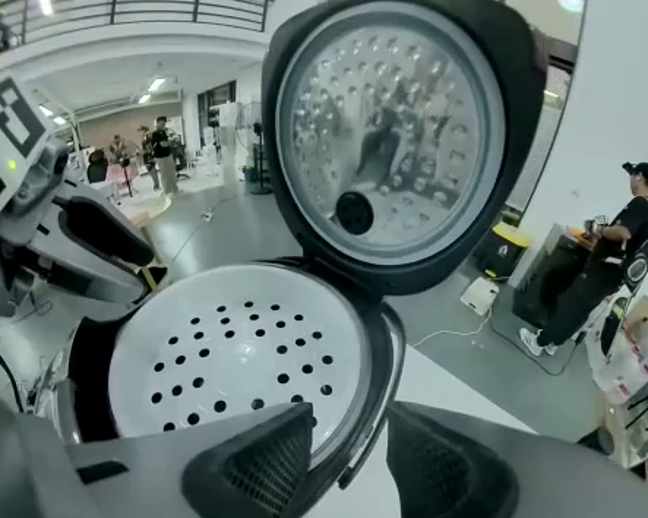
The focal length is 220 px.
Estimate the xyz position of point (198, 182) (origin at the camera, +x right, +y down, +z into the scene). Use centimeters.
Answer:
(-263.5, -165.0, 438.0)

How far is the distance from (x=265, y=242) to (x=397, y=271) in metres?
2.28

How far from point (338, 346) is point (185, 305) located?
0.18 metres

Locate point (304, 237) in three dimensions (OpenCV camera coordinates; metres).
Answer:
(-0.024, -0.027, 0.282)

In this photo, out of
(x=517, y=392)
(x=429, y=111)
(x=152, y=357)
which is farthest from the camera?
(x=517, y=392)

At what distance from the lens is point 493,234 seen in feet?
6.14

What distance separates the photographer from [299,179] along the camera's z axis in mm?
265

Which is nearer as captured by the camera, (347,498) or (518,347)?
(347,498)

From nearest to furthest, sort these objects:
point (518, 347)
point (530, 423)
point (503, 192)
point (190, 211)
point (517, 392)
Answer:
point (503, 192)
point (530, 423)
point (517, 392)
point (518, 347)
point (190, 211)

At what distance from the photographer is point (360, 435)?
126 millimetres

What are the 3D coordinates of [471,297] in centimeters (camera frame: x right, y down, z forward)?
(123.6, 29.8, 159.0)

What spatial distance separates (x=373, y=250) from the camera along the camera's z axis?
0.23 meters

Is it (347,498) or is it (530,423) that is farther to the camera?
(530,423)

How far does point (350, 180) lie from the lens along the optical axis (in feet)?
0.72

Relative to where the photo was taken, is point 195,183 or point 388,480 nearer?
point 388,480

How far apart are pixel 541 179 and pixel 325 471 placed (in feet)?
9.40

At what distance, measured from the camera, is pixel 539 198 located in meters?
1.69

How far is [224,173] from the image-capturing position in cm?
455.7

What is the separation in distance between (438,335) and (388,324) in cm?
141.0

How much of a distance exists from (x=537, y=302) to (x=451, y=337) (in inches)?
38.42

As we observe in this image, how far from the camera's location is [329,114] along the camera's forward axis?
200mm

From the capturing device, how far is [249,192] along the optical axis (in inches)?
148.26

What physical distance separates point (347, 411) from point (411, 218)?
0.17 m
